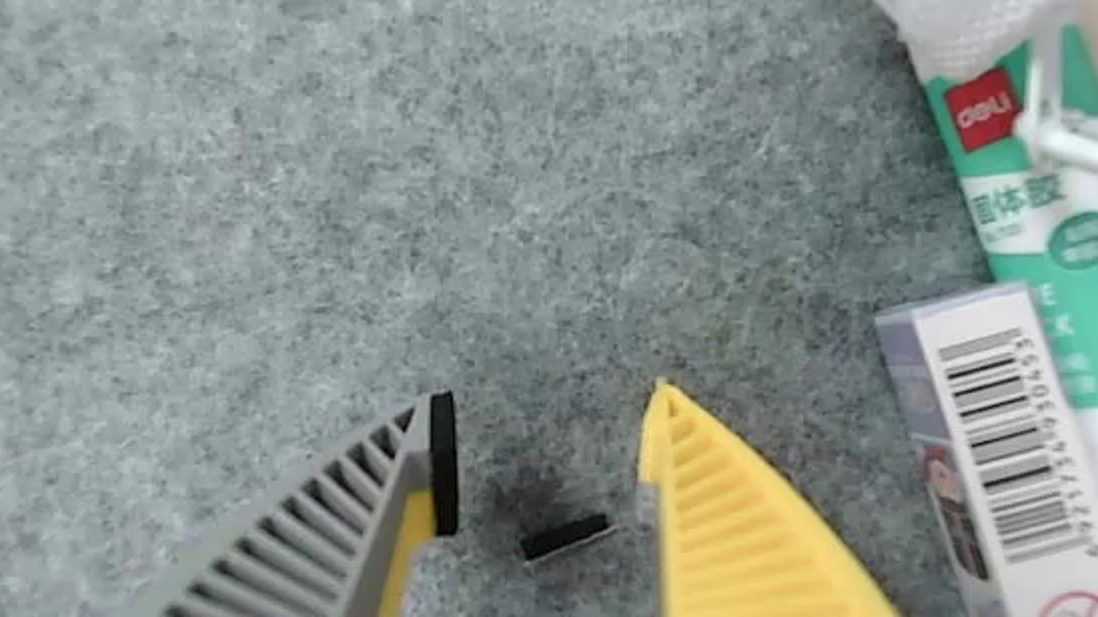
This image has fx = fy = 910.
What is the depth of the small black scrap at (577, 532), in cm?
13.1
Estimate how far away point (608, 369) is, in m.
0.136
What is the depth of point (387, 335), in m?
0.138
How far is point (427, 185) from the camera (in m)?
0.140
